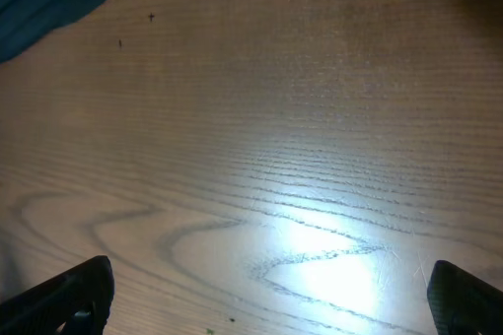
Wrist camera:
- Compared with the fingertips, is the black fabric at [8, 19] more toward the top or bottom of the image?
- The black fabric at [8, 19] is closer to the top edge than the fingertips.
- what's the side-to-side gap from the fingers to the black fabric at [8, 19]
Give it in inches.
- Roughly 9.7 in left for the black fabric at [8, 19].
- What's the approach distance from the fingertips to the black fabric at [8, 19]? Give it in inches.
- Estimated 9.9 in.
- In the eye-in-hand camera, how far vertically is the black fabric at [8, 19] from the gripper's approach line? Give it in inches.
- Roughly 2.9 in up.
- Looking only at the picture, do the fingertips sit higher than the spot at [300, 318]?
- Yes.
